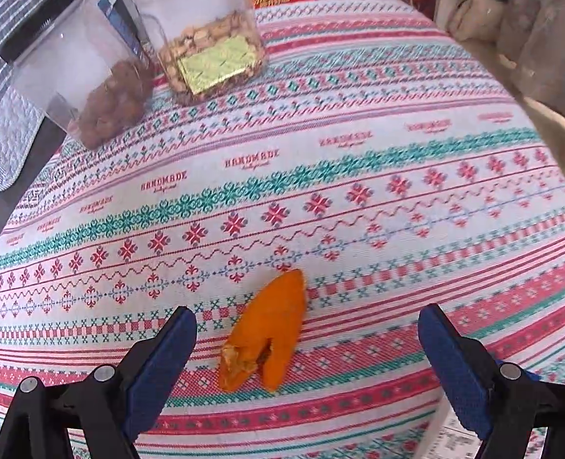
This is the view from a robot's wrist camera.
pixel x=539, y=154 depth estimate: 183 mm.
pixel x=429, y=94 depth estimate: 221 mm.
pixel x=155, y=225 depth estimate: 210 mm.
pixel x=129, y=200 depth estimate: 221 mm.
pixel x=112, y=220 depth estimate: 218 mm.
